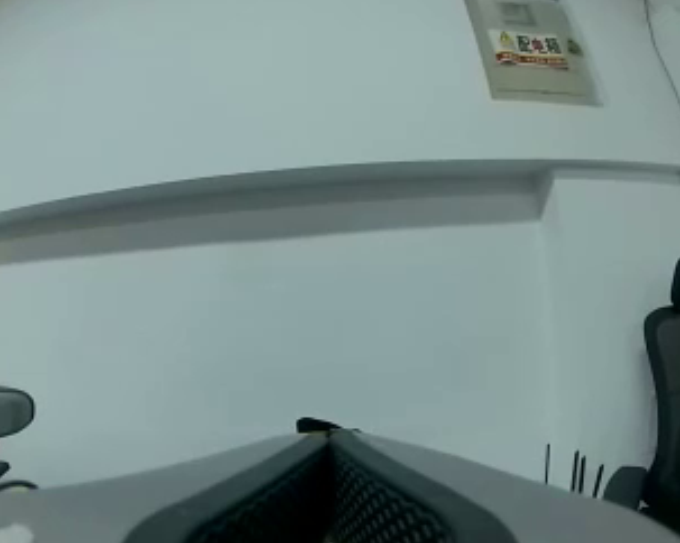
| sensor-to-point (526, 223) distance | 1023 millimeters. |
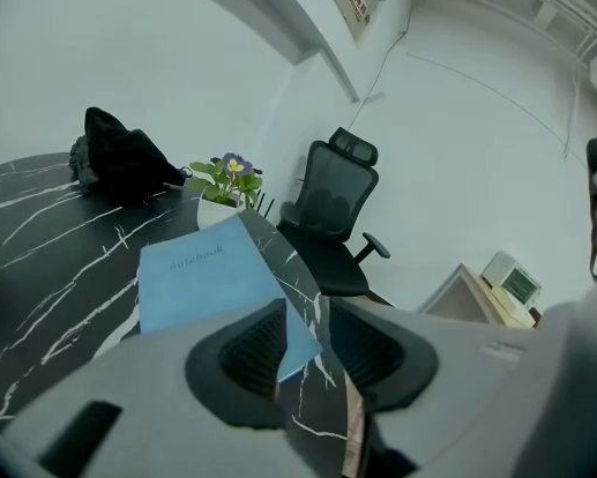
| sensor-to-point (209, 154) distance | 710 millimeters. |
